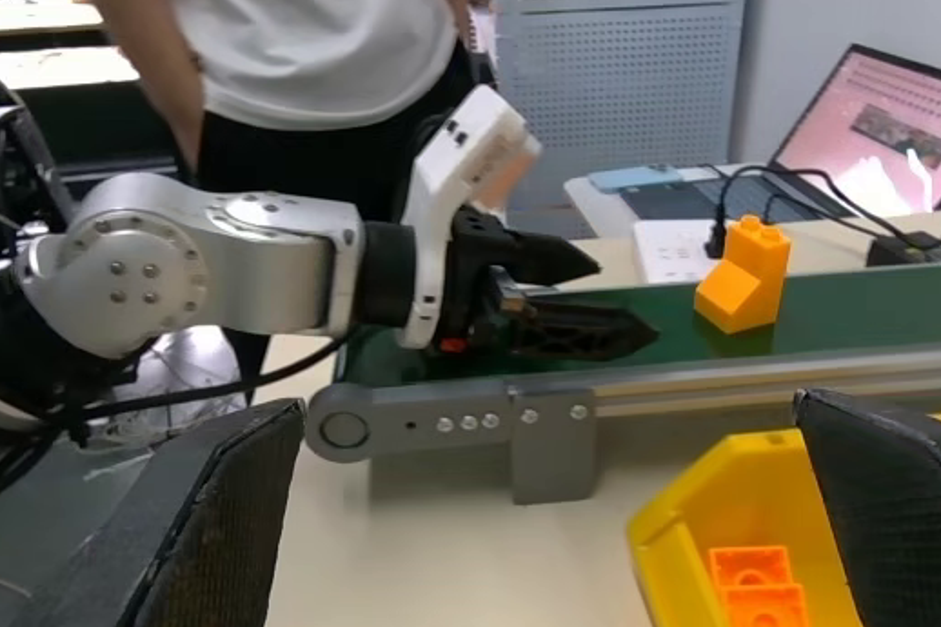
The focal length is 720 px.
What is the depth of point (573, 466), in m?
0.347
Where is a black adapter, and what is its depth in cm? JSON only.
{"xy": [891, 251], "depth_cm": 56.3}
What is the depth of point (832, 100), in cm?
114.6
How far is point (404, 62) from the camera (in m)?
0.836
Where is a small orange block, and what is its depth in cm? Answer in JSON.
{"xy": [769, 615], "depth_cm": 26.7}
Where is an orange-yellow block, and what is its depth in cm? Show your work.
Location: (740, 293)
Edge pixels: (723, 329), (776, 230)
Apparent size = √((776 − 723)² + (329 − 230)²) = 112 px
Physical size ≈ 5.4 cm
Depth = focal length × physical size ÷ apparent size = 720 × 5.4 ÷ 112 = 34.7 cm
